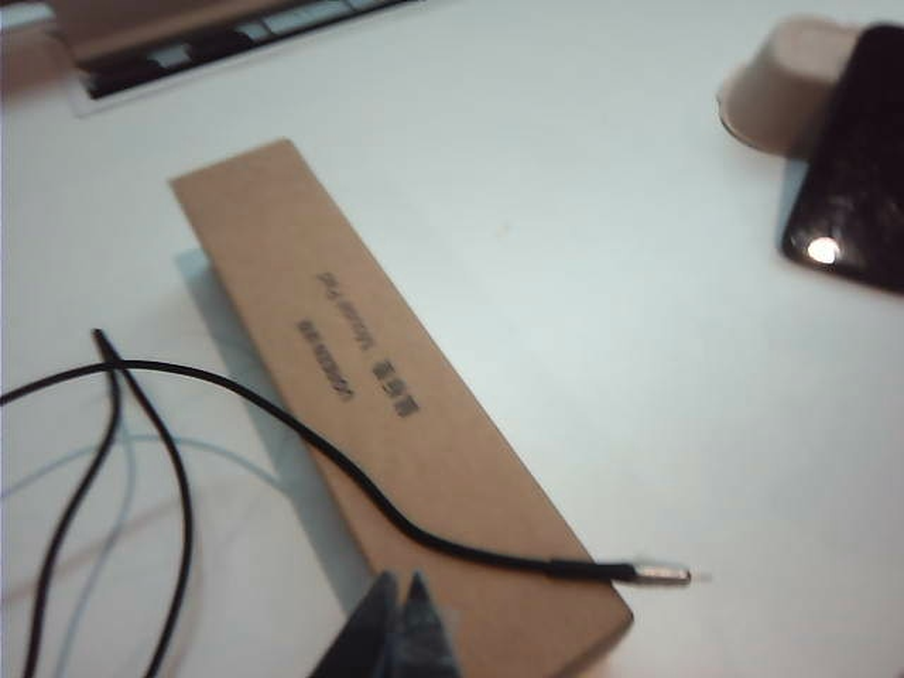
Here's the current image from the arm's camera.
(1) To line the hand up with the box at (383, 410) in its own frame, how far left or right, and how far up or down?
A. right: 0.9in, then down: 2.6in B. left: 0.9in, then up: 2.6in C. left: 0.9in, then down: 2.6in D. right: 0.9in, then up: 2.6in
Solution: C
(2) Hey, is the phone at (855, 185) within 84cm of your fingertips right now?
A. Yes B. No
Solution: A
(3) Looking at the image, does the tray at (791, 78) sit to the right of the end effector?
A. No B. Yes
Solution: B
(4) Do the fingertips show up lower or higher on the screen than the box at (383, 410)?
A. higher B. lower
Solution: B
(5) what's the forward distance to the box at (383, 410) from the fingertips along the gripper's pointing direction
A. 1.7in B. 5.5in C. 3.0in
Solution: B
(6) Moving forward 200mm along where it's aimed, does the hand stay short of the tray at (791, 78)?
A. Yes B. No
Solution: A
